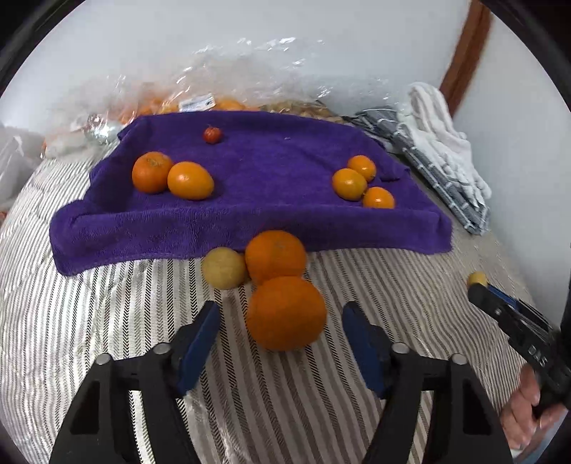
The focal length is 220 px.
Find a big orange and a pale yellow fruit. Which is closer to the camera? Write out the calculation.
Big orange: pixel (286, 313), depth ≈ 9.7 cm
Pale yellow fruit: pixel (223, 268), depth ≈ 12.3 cm
Depths: 9.7 < 12.3
Closer to the camera: big orange
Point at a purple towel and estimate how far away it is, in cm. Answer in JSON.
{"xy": [249, 221], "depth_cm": 13.6}
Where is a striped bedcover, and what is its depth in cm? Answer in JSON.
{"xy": [106, 321], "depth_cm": 10.1}
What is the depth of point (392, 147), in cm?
35.4
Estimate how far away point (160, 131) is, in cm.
21.8
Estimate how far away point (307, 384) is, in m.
0.108
